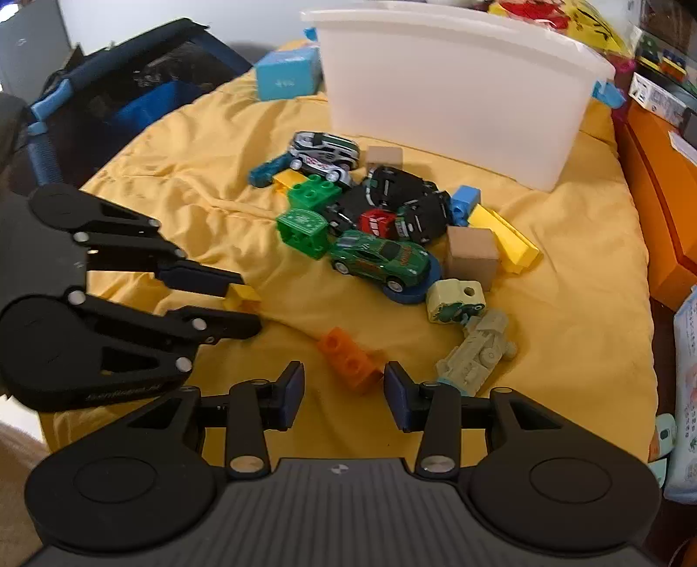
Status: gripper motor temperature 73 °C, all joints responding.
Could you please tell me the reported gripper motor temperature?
The reported gripper motor temperature is 73 °C.
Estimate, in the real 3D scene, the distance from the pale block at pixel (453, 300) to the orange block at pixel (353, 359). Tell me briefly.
Somewhere around 6.2 centimetres.
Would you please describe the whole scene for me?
A pile of small toy cars and colourful building bricks sits on a cloth-covered surface, with a large plastic tub behind it. A black robotic gripper reaches in from the left, and another black gripper is visible at the bottom of the view. More items are gathered around the edges.
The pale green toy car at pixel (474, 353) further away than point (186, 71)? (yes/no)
no
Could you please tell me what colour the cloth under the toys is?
The cloth is yellow.
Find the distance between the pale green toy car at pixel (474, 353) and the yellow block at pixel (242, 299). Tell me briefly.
It's about 13.2 centimetres.
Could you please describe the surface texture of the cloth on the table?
Wrinkled, with soft folds
